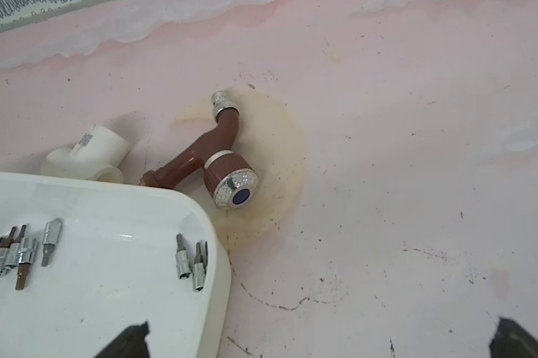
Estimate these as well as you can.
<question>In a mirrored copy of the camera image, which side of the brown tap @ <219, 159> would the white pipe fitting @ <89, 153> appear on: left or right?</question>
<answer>Right.</answer>
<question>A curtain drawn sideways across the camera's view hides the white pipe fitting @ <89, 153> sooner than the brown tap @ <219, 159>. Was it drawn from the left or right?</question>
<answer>Left.</answer>
